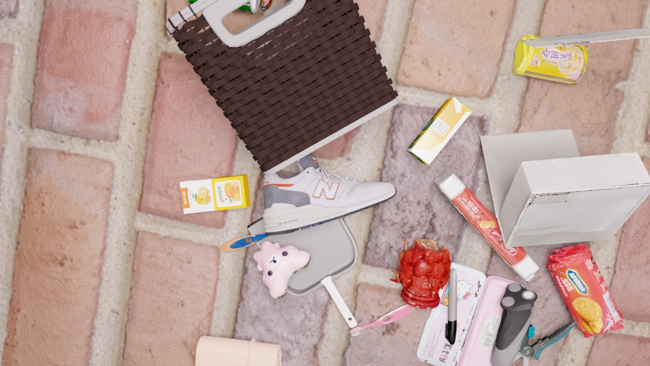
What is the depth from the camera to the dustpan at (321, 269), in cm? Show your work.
Edge pixels: (257, 244), (356, 244)
True size across the view: about 18.5 cm
Apparent size = 356 - 257 = 99 px
Focal length: about 470 px
Distance from the camera = focal length * true size / apparent size = 470 * 18.5 / 99 = 87.8 cm
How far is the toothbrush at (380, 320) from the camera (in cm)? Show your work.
Edge pixels: (350, 335), (413, 306)
True size across the view: about 13.0 cm
Apparent size = sqrt((413 - 350)^2 + (335 - 306)^2) = 69 px
Distance from the camera = focal length * true size / apparent size = 470 * 13.0 / 69 = 88.6 cm
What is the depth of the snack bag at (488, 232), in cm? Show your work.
Edge pixels: (439, 174), (534, 276)
True size across the view: about 24.4 cm
Apparent size = sqrt((534 - 439)^2 + (276 - 174)^2) = 139 px
Distance from the camera = focal length * true size / apparent size = 470 * 24.4 / 139 = 82.5 cm
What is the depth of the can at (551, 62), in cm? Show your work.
Edge pixels: (514, 52), (586, 66)
True size across the view: about 12.4 cm
Apparent size = sqrt((586 - 514)^2 + (66 - 52)^2) = 73 px
Distance from the camera = focal length * true size / apparent size = 470 * 12.4 / 73 = 79.8 cm
